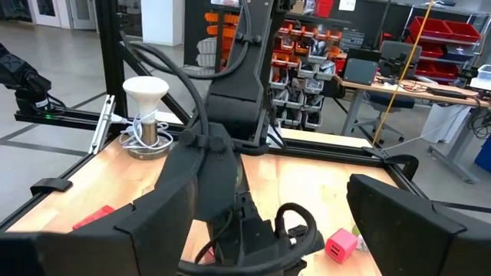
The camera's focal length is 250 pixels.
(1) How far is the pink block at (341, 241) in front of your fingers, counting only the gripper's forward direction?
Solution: roughly 8.0in
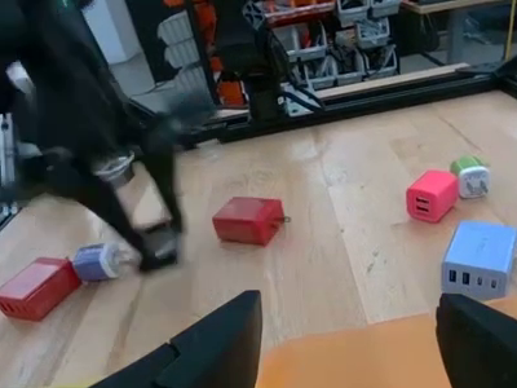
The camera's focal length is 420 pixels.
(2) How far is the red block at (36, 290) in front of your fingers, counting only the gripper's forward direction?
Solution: roughly 8.7in
